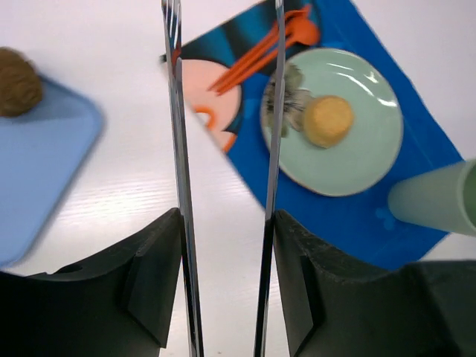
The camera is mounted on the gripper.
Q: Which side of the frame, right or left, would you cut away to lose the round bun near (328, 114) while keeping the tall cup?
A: Left.
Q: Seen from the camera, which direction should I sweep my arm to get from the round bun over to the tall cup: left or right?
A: Right.
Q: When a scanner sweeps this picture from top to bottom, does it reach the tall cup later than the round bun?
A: Yes.
